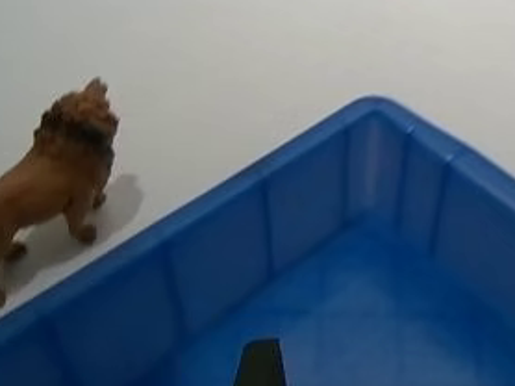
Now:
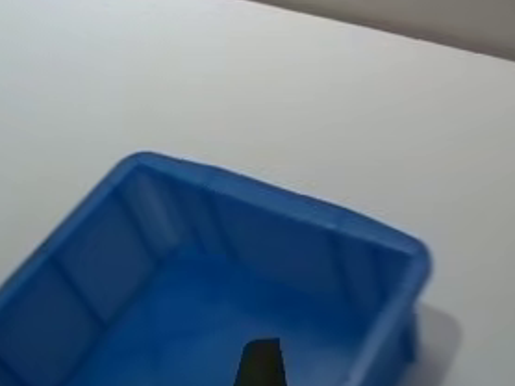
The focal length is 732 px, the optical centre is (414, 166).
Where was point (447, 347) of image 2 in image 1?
out of view
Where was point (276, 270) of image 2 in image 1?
[481, 280]
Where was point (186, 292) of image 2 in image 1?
[368, 266]
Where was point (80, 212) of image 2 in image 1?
[303, 140]
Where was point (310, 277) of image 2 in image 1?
out of view
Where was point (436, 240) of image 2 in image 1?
out of view
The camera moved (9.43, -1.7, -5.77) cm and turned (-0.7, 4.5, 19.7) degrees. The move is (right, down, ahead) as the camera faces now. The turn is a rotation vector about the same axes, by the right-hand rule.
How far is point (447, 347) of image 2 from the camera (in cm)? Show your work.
Same point in image 1: out of view, so can't triangulate
Estimated depth ~ 37.6 cm
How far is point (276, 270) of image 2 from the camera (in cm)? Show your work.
Same point in image 1: (481, 280)
Lens distortion: small
With the camera's turn undone = (481, 280) rotated by (0.7, -4.5, -19.7) degrees = (457, 251)
Shift in x = 457 - 276 = 181 px
Pixels from centre = 457 - 414 = 43 px
Depth = (focal length * move right - pixels from centre * move ahead) / shift = (732 * 9.43 - 43 * (-5.77)) / 181 = (6902.76 - (-248.11)) / 181 = 7150.87 / 181 = 39.5 cm
